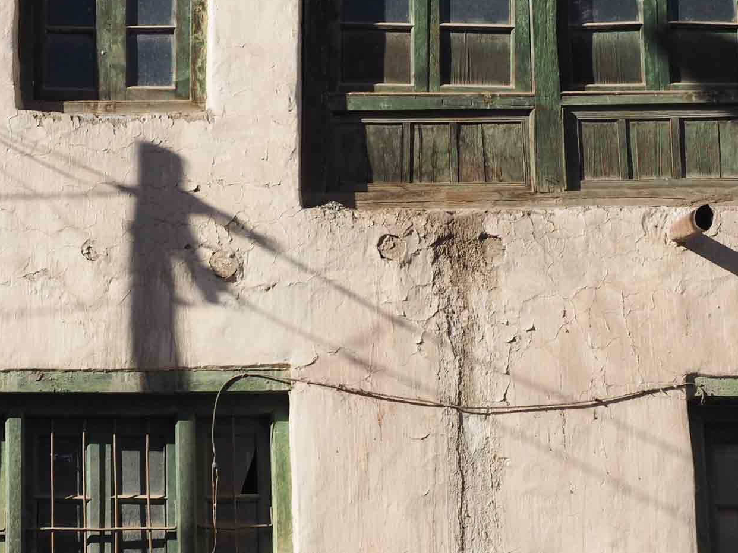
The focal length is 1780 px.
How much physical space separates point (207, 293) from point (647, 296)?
2343mm

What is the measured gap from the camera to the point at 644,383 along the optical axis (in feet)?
30.7

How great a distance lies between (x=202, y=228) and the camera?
9.57 metres

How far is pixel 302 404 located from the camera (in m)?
9.34

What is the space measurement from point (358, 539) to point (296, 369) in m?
0.94

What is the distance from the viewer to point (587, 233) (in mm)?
9561

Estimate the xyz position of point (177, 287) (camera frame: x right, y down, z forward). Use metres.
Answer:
(-1.01, 0.06, 9.51)

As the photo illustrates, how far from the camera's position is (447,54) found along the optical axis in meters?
9.97

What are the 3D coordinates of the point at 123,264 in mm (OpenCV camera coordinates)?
(-1301, -66, 9516)

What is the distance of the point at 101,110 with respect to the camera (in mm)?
9811

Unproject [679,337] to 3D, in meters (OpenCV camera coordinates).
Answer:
(1.65, 0.32, 9.41)

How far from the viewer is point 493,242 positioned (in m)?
9.55

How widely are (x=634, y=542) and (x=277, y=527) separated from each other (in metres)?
1.86

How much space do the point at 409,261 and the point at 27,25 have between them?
8.23 ft

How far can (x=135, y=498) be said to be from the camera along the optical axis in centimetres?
941

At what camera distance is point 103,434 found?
9503 mm

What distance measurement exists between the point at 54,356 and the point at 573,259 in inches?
110

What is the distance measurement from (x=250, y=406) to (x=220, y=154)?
4.49 ft
